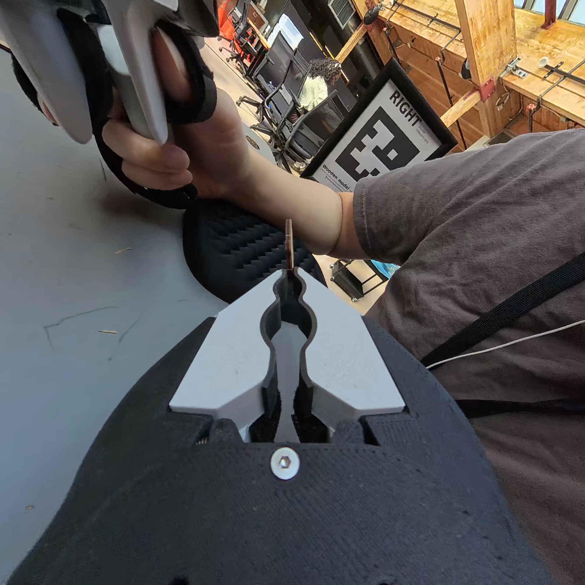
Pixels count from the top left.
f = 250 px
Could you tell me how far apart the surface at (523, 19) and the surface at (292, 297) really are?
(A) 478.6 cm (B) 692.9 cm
B
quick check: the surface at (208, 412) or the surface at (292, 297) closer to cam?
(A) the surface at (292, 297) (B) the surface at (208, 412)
B
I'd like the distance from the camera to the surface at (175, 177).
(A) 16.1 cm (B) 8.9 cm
A
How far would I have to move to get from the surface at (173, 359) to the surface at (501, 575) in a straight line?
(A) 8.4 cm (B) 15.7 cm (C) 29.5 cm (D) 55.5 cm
A
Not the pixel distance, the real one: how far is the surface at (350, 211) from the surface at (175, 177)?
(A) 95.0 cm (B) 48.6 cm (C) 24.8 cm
C
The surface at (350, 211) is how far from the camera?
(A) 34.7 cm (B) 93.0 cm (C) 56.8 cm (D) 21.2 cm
A
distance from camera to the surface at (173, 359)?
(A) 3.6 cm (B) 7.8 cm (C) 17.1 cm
B
